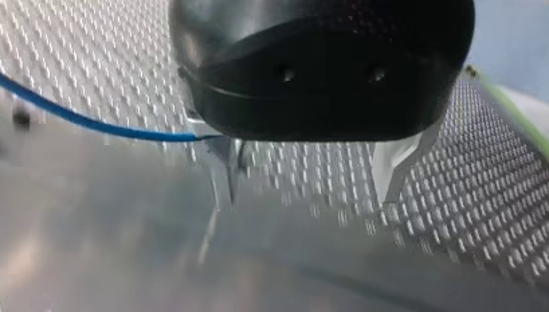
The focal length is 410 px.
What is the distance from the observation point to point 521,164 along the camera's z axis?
472mm

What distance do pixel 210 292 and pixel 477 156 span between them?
365 millimetres

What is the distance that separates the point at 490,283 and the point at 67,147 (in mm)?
280

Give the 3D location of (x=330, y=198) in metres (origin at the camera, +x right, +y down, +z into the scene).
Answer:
(0.040, 0.030, 0.290)

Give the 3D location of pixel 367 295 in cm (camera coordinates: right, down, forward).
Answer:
(5.1, 7.7, 22.3)

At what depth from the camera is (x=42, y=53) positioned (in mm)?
327

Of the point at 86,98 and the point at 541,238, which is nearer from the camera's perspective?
the point at 86,98

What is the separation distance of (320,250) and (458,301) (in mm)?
88

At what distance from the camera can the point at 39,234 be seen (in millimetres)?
187

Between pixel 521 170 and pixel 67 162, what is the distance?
17.89 inches

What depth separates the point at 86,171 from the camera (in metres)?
0.231

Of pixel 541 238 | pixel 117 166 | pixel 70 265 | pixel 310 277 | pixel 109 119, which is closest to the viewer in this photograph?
pixel 70 265

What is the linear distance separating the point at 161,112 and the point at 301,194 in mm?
124

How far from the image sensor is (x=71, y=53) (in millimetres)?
342

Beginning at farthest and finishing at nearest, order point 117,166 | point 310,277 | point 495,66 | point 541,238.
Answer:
point 495,66 > point 541,238 > point 117,166 > point 310,277

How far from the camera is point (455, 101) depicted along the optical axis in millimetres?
603

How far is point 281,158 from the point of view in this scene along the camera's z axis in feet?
1.030

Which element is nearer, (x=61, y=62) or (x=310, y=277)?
(x=310, y=277)

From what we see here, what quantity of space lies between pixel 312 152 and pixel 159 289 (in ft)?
0.607

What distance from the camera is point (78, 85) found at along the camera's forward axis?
30.5 centimetres

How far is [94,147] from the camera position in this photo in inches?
9.89

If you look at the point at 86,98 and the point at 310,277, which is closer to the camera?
the point at 310,277

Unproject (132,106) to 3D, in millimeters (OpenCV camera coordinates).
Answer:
(-105, -36, 304)
